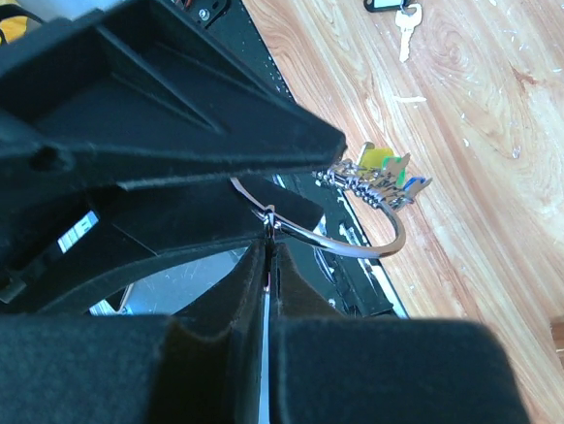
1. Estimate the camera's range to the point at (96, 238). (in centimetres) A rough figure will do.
15 cm
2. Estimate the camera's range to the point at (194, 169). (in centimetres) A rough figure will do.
10 cm
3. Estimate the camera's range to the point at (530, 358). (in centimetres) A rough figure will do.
37 cm
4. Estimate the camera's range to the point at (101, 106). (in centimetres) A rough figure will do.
11 cm
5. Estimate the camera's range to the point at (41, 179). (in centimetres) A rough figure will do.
9 cm
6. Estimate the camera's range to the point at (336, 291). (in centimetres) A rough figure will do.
46 cm
